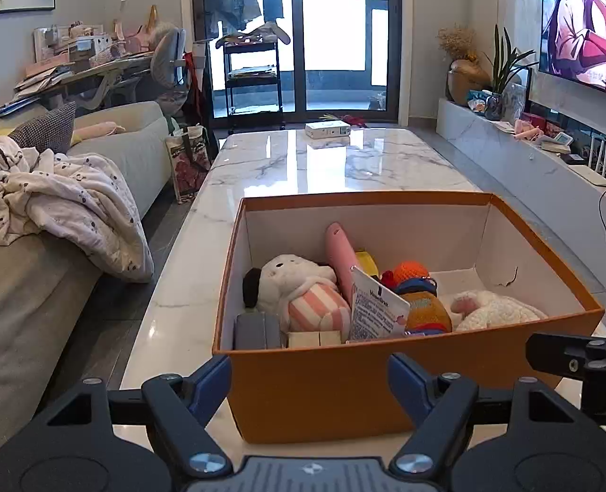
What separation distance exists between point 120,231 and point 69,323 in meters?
0.28

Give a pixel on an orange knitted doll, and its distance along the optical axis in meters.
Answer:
[424, 308], 0.304 meters

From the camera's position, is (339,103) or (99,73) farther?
(339,103)

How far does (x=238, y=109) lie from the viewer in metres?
2.68

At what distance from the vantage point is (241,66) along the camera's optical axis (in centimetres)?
255.3

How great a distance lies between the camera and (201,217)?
592 millimetres

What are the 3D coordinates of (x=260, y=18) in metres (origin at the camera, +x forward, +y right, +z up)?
(2.691, -0.391, 2.061)

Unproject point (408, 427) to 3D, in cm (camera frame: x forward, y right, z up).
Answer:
(25.4, 8.7, -14.8)

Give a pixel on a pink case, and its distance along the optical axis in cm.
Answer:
(341, 256), 34.0 cm

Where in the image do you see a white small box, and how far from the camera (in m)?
(328, 129), 0.974 m

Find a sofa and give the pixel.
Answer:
(3,291)

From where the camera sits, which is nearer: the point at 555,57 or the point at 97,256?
the point at 97,256

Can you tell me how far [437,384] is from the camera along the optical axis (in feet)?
0.31

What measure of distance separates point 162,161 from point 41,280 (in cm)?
90.9

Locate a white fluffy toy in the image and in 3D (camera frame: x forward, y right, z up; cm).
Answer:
(495, 313), at (26.2, 16.1, -5.4)

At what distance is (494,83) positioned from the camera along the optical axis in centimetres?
179.2

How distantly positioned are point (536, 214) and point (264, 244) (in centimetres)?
155.5

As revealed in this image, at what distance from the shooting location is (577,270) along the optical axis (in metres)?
1.06

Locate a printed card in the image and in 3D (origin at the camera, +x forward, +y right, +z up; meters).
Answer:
(376, 310), at (0.248, 0.053, -0.046)

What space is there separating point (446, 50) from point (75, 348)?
278.1 centimetres

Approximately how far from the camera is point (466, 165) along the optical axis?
196.6 centimetres

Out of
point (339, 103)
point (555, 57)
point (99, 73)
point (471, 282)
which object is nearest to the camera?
point (471, 282)

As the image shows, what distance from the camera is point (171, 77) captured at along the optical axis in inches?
69.80
